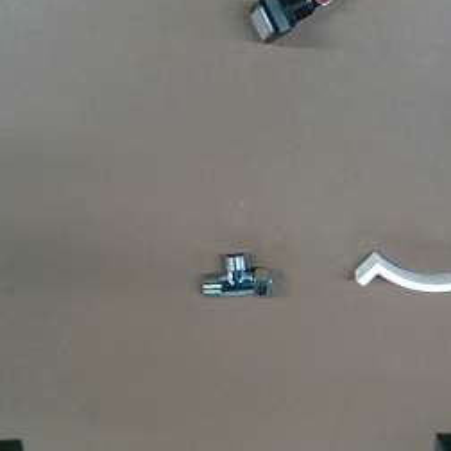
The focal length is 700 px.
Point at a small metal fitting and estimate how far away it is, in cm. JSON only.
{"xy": [238, 280], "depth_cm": 58.6}
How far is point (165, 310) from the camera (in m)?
0.610
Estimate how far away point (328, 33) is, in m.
0.569
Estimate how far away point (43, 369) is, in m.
0.620
